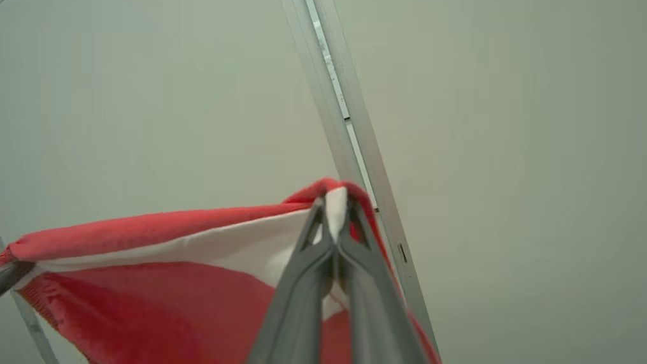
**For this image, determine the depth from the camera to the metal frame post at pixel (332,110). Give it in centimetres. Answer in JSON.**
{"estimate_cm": 54.6}

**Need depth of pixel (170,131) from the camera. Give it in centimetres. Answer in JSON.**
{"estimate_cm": 63.7}

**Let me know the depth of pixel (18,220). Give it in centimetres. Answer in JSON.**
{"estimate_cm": 81.9}

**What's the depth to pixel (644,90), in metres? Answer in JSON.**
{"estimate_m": 0.413}

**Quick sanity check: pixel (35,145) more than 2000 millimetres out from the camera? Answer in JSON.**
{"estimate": false}

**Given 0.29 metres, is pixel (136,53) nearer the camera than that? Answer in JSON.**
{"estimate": false}

